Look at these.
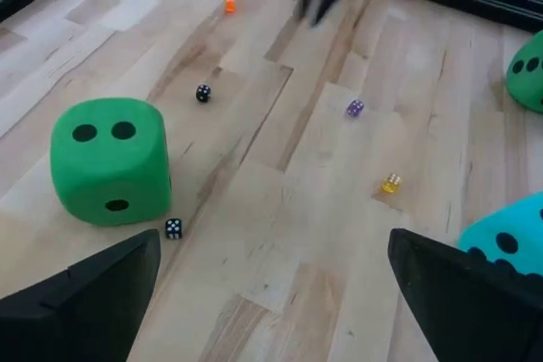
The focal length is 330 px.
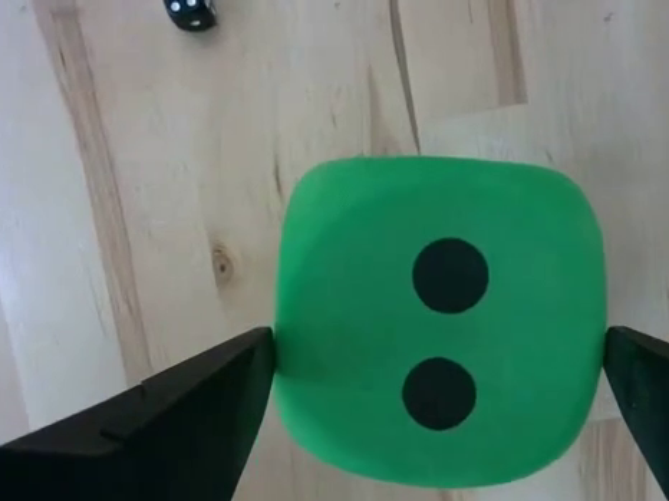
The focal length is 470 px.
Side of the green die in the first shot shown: left.
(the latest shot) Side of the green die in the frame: right.
